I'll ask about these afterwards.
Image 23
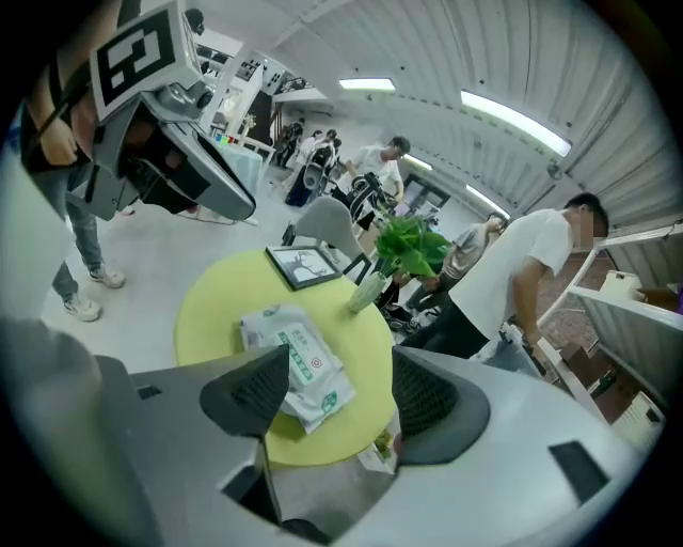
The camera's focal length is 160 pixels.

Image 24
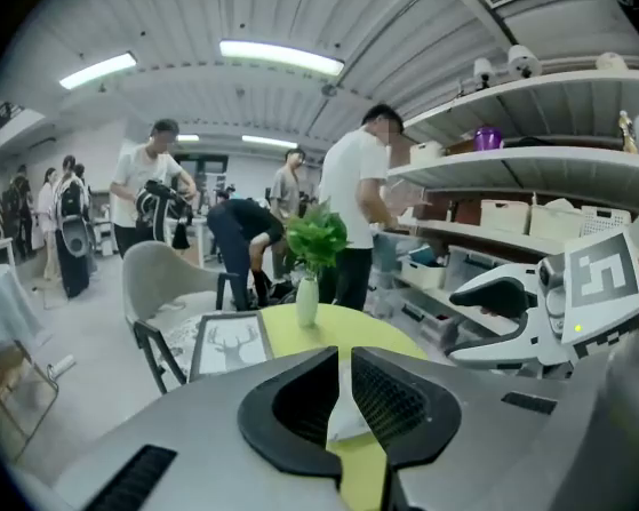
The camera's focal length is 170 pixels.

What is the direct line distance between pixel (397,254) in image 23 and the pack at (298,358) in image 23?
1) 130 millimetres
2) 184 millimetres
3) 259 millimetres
3)
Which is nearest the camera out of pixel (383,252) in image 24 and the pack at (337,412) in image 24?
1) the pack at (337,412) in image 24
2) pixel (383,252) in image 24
1)
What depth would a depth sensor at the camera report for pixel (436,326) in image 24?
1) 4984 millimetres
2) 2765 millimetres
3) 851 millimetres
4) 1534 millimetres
3)
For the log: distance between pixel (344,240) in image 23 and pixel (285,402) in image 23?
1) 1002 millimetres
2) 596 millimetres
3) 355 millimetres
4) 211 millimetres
1)
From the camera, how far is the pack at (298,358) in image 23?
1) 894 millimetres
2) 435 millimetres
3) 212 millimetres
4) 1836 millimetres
3)
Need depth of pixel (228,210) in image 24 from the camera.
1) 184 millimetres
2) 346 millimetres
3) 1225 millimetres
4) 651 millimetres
3)
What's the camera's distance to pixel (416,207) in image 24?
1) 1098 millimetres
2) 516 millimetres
1)
